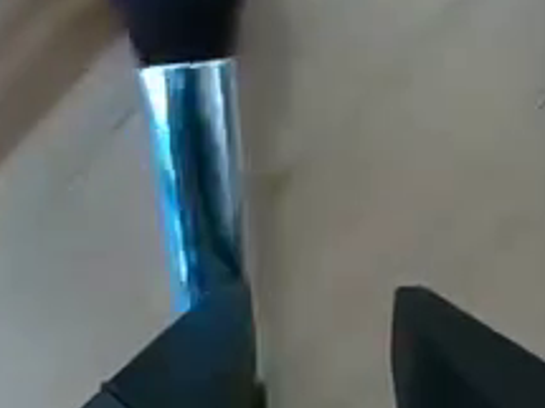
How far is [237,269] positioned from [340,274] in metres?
0.017

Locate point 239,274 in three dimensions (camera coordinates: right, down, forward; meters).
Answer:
(-0.005, 0.010, 0.118)

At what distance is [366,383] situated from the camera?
0.426 feet

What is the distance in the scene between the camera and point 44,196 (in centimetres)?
11.5

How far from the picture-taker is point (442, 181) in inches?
4.85

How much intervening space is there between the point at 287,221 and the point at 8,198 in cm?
4.0

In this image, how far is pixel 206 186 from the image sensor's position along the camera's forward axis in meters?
0.113

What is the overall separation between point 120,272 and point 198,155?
2.2 centimetres

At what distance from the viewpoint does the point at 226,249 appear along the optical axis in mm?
116

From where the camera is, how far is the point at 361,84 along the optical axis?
11.8 centimetres

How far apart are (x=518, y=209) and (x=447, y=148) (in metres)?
0.015

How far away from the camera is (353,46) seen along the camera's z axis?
11.6cm

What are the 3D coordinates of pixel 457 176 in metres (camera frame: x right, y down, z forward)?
(0.028, -0.004, 0.123)

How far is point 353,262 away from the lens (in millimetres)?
124

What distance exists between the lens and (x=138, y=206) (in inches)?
4.63

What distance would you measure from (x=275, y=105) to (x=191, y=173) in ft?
0.052

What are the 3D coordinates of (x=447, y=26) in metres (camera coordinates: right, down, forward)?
(0.025, -0.025, 0.117)

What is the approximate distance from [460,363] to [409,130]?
4.6 centimetres
